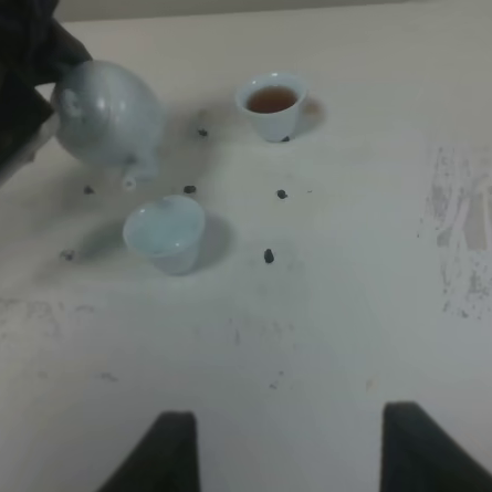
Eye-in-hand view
tcp to the teapot at (111, 110) along the approach axis, how far 314 millimetres
left shift needed to align gripper with the teapot at (111, 110)? yes
How big a vertical shift, in the gripper's frame, aims the gripper at the teapot at (111, 110)? up: 8 millimetres
